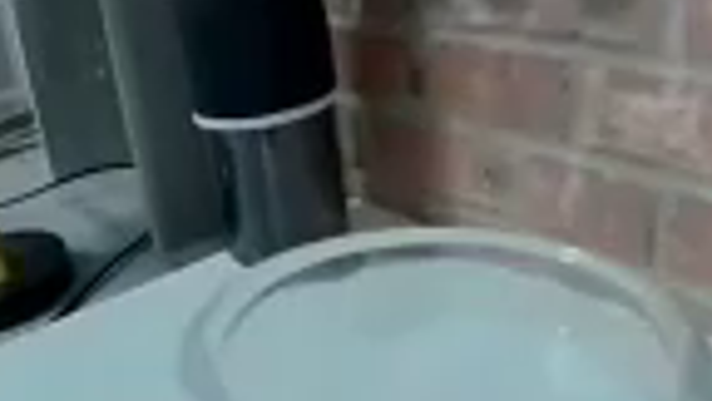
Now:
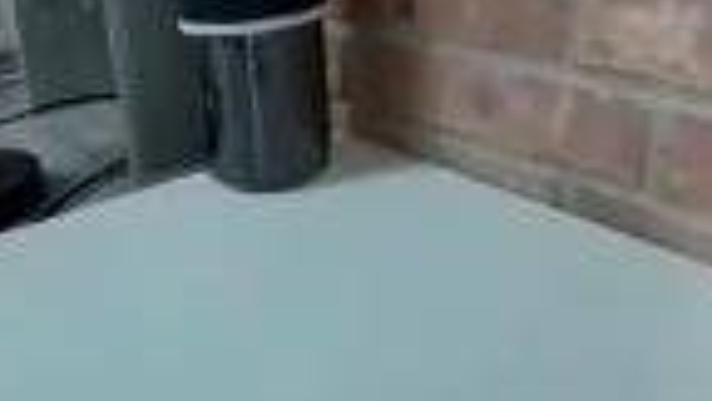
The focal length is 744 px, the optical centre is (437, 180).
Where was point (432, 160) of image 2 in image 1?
[448, 230]
